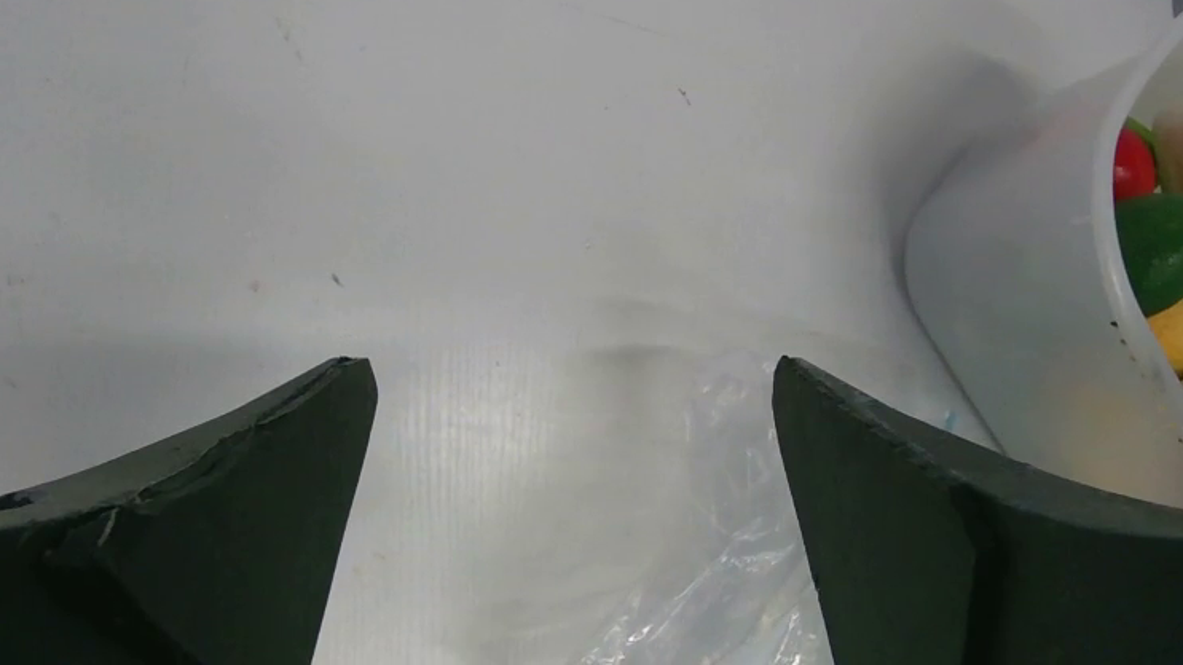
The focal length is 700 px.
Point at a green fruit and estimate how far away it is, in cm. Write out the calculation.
Position in the image: (1166, 225)
Edge pixels: (1159, 194), (1180, 299)
Size in the image = sqrt((1180 - 1159)^2 + (299 - 194)^2) = 107 px
Real size: about 5.9 cm
Depth = focal length * real size / size in the image = 700 * 5.9 / 107 = 38.6 cm
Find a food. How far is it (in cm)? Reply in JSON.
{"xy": [1180, 326], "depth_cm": 44.3}
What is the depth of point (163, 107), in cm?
30.5
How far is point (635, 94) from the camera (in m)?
0.413
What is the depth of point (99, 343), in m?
0.284
